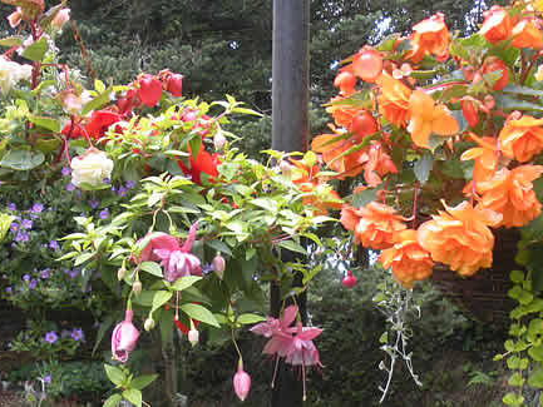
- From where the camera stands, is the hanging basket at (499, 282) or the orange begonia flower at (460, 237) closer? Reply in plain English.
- Of the orange begonia flower at (460, 237) and the hanging basket at (499, 282), the one nearer the lens is the orange begonia flower.
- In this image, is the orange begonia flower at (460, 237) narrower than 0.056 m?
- no
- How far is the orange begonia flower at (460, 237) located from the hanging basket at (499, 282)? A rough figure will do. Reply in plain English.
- distance from the orange begonia flower at (460, 237) to the hanging basket at (499, 282) is roughly 35 cm
